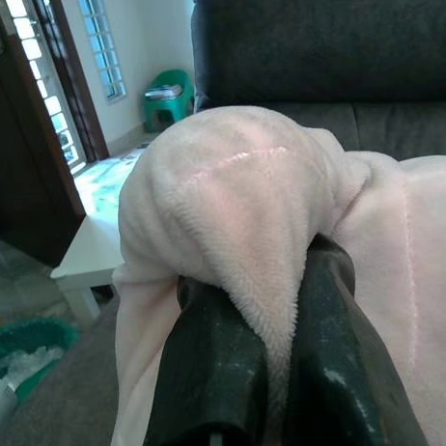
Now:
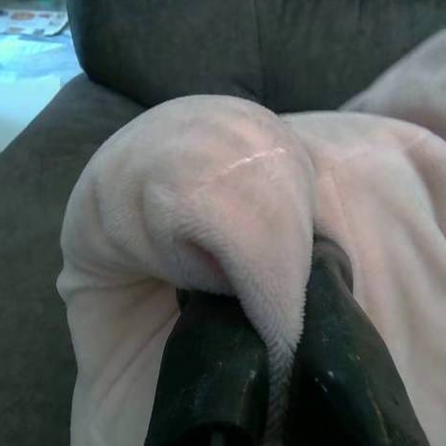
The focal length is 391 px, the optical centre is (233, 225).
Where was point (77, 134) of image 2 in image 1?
hidden
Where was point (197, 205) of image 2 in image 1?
moved
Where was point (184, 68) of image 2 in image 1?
hidden
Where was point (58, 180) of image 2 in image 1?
hidden
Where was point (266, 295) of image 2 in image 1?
moved
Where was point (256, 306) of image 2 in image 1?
moved
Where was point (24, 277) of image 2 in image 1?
hidden
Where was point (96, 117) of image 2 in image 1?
hidden
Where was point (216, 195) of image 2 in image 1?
moved
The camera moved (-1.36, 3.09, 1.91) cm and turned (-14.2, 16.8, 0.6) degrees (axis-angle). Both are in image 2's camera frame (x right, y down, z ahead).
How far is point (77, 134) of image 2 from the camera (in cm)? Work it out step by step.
Match in image 1: hidden, so can't triangulate
Depth ≈ 52.1 cm
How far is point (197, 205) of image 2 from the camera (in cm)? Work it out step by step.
Match in image 1: it moved, so can't triangulate
Depth ≈ 5.7 cm
